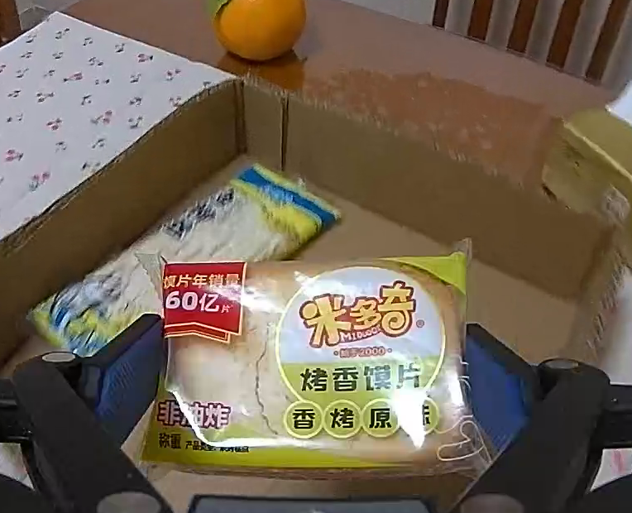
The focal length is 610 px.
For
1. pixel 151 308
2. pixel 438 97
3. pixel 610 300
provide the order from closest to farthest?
1. pixel 610 300
2. pixel 151 308
3. pixel 438 97

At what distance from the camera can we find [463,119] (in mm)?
472

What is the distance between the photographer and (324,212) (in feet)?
1.189

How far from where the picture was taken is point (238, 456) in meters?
0.124

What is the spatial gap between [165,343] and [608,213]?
325 mm

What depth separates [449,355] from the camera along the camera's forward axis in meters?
0.129

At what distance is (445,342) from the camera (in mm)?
130

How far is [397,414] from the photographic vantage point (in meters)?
0.125

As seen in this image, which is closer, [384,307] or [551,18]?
[384,307]

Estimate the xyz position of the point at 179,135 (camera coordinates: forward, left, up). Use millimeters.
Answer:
(346, 79, 69)

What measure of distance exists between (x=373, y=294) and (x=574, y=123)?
1.004 feet

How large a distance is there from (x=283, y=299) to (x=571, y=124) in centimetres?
31.3

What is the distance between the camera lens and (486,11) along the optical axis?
1076mm

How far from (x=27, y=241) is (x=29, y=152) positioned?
0.177 m

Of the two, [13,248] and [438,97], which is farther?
[438,97]

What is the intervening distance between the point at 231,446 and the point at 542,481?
7.5 centimetres

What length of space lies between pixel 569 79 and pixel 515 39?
627 mm

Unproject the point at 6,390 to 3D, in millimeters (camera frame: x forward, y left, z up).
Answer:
(88, 49, -23)

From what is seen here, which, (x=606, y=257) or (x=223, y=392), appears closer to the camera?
(x=223, y=392)

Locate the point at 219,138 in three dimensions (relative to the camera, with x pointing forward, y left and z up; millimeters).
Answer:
(380, 61, 74)

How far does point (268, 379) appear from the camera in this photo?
0.130 m

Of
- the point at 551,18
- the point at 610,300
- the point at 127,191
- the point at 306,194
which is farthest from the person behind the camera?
the point at 551,18

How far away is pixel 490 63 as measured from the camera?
53.1cm
